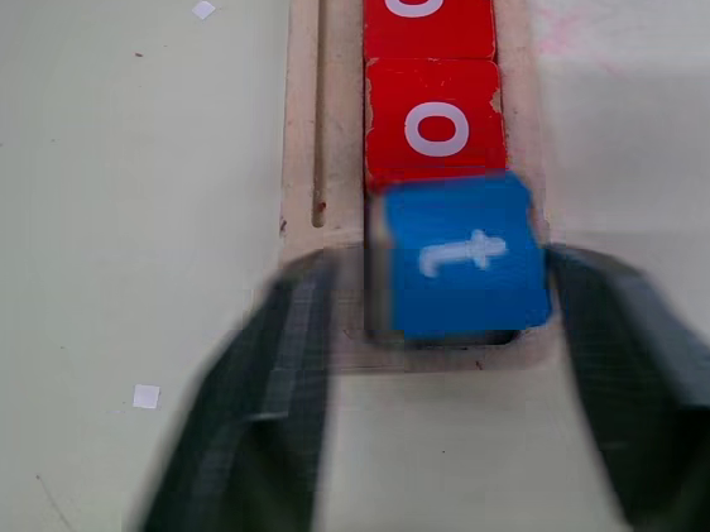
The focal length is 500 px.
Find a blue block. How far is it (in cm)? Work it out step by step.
Location: (468, 259)
Opposite edges: (457, 179), (472, 334)
Span in the image = √((472 - 457)² + (334 - 179)²) = 156 px
Physical span ≈ 3.3 cm
Distance from the camera = focal length · physical span / span in the image = 500 · 3.3 / 156 = 10.6 cm
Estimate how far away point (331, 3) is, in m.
0.127
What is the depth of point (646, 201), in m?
0.121
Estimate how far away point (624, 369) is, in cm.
6.8
